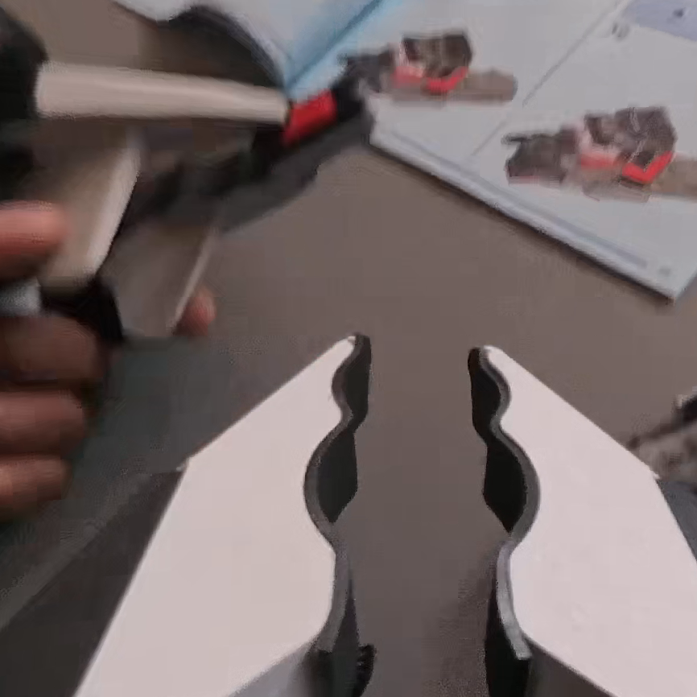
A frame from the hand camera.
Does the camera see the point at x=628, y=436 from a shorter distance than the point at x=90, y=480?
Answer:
Yes.
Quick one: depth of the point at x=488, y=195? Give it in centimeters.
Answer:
About 24.1 centimetres.
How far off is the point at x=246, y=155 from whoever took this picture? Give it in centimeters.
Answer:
About 20.8 centimetres.
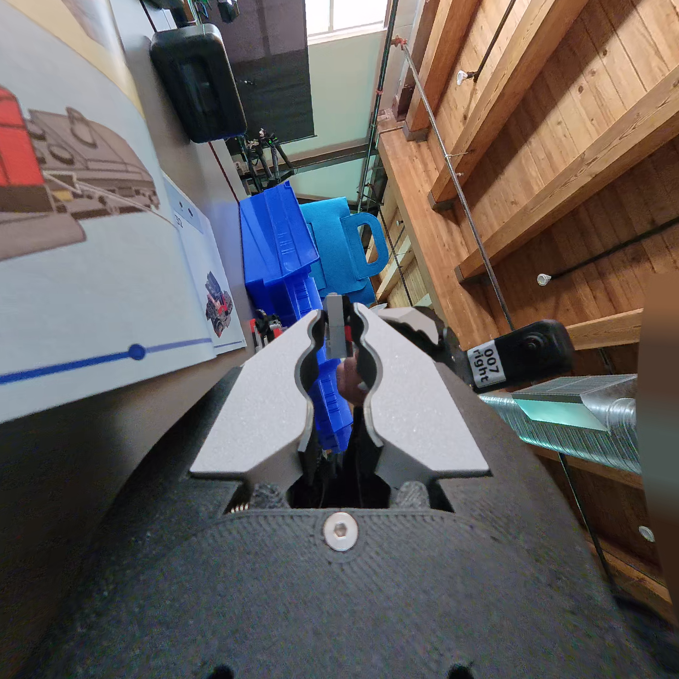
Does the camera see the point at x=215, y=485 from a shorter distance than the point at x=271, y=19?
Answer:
Yes.
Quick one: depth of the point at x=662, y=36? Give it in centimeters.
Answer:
About 173.2 centimetres.
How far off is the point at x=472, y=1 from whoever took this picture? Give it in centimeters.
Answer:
About 290.4 centimetres.
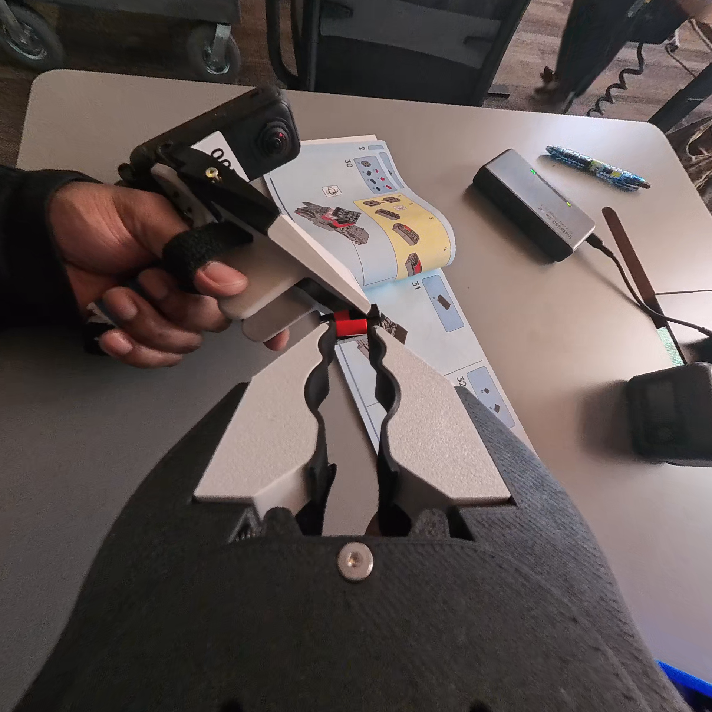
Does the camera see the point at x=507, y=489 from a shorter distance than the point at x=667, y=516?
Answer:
Yes.
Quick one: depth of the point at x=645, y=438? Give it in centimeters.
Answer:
About 25.5 centimetres.
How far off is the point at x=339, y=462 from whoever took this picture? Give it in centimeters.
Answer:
About 21.9 centimetres.
